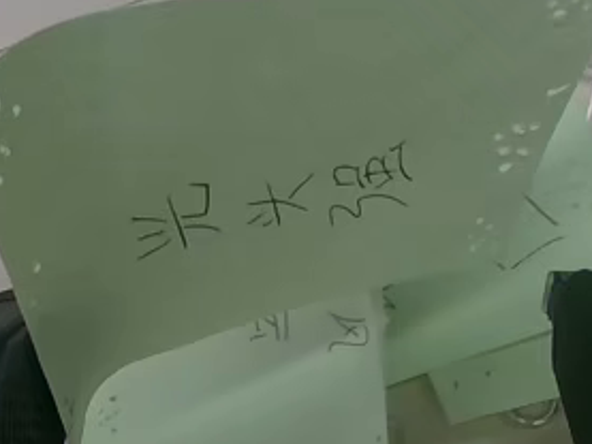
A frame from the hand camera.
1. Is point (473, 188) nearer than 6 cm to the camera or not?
no
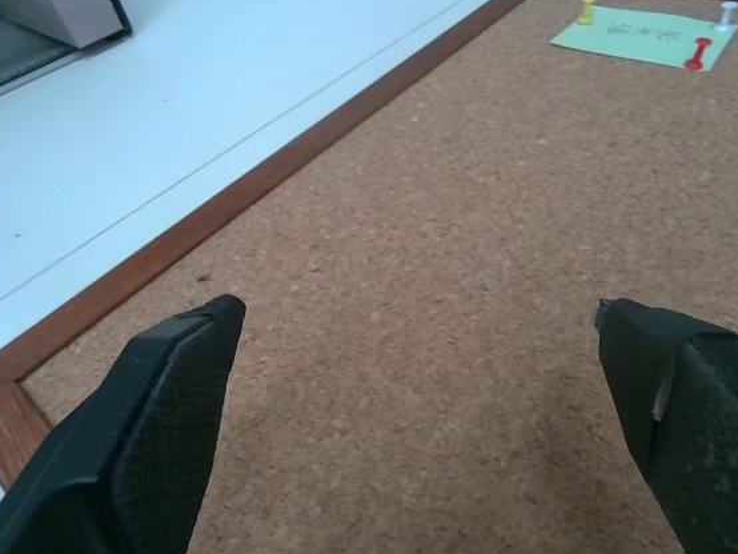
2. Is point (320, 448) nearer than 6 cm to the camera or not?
no
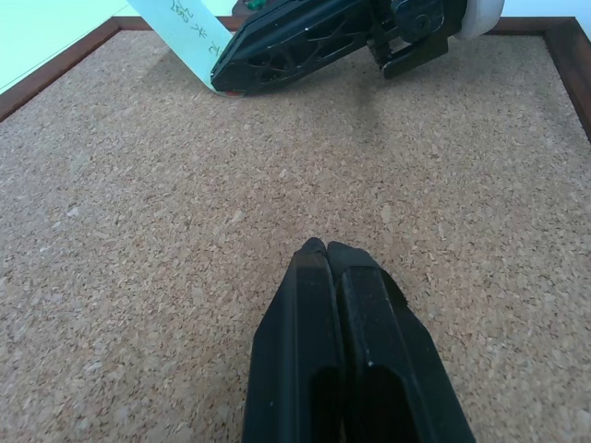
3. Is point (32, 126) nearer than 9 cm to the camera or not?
no
